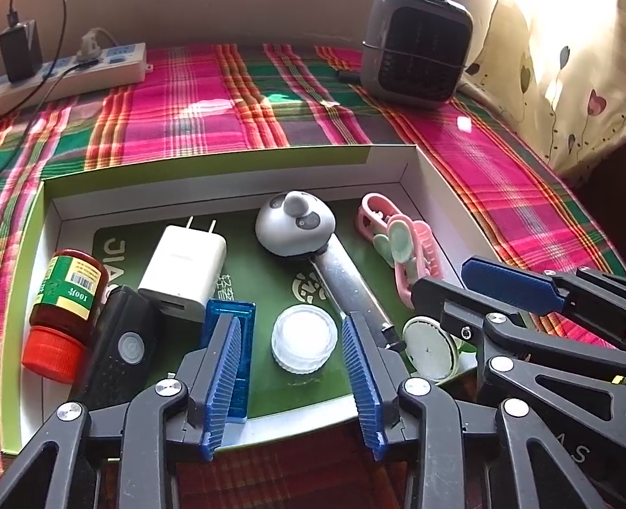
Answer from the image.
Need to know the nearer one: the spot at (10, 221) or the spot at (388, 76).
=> spot at (10, 221)
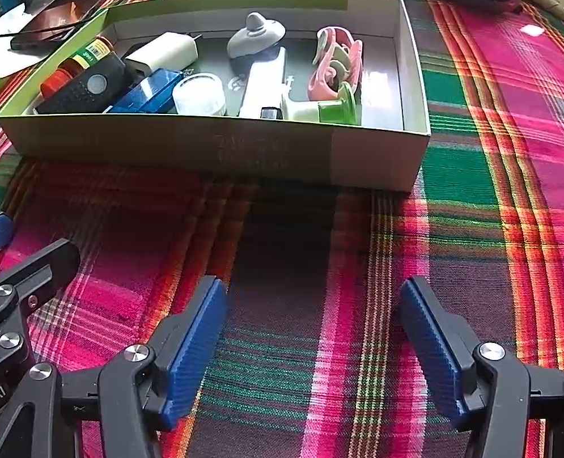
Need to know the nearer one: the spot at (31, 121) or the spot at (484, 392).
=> spot at (484, 392)
